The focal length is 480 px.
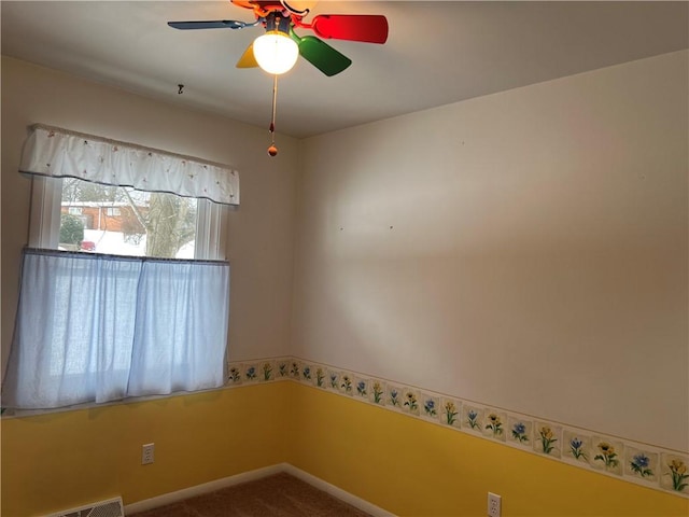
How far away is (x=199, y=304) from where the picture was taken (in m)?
2.98

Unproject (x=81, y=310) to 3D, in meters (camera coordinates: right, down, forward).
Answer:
(-1.36, 0.27, 2.51)

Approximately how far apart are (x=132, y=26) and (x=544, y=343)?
227 cm

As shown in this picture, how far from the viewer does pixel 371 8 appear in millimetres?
1768

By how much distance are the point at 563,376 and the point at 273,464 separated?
2157 millimetres

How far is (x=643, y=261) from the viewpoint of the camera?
201cm

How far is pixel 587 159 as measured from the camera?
2.18 m

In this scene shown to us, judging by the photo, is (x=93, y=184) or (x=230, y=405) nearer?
(x=93, y=184)

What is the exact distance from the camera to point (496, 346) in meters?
2.43

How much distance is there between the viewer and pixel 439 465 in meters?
2.62

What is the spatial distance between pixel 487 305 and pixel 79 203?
2226 millimetres

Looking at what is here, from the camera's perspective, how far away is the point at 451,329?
262cm

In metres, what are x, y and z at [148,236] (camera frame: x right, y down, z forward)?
(-1.15, -0.13, 2.84)

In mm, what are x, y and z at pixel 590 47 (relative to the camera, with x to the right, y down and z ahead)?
(1007, -862, 1979)

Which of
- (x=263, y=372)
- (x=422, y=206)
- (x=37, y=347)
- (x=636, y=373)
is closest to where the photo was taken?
(x=636, y=373)

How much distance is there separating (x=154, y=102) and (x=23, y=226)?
1.01 meters

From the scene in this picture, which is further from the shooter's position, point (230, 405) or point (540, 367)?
point (230, 405)

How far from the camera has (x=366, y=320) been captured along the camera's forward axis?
306 cm

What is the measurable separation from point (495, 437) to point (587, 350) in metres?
0.64

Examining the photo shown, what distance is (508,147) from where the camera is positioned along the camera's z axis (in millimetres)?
2449

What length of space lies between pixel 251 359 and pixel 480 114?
7.00ft

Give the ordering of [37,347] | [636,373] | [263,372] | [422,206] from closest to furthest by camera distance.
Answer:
[636,373] < [37,347] < [422,206] < [263,372]
